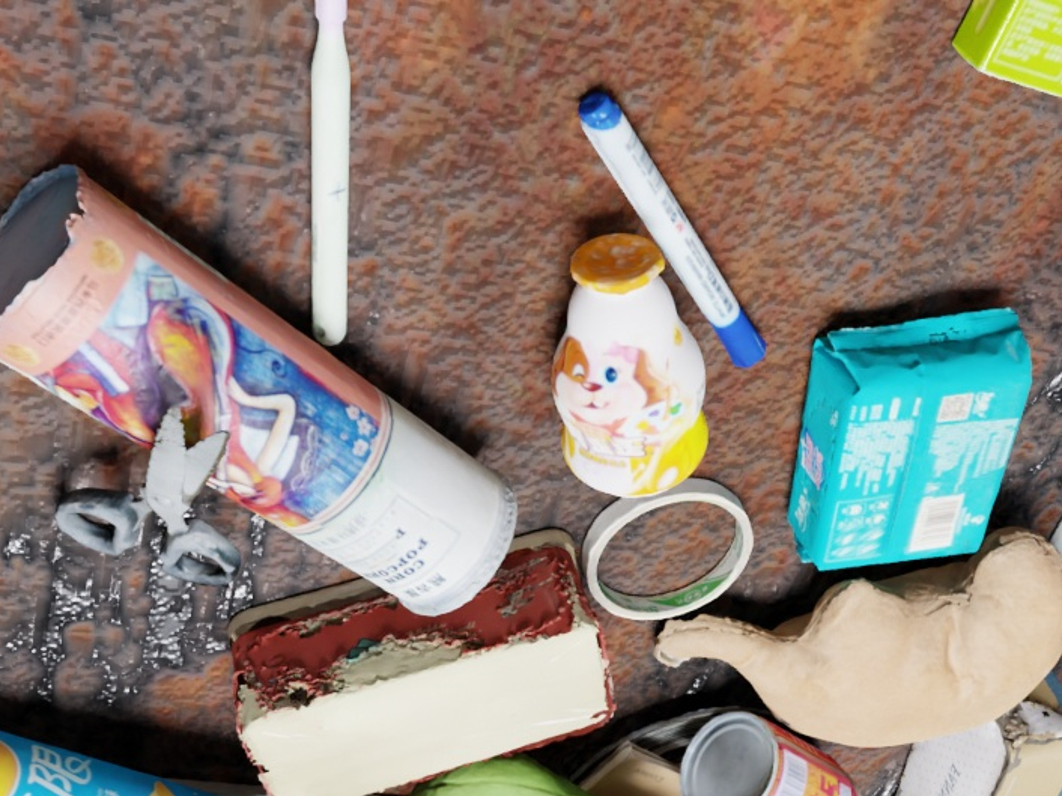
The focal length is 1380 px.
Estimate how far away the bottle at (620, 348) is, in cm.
56.2
